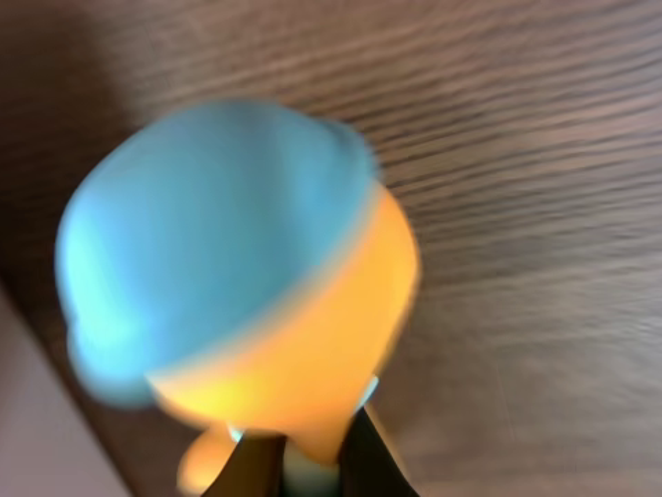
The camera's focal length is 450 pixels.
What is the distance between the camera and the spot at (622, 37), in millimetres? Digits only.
91

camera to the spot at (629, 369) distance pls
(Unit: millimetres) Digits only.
115

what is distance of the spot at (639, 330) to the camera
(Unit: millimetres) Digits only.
112

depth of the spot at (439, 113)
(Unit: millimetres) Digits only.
97

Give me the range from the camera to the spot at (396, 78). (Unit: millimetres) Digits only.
95

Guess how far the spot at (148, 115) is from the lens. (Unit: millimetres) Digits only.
100

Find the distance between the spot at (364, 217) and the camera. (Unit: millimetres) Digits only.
100

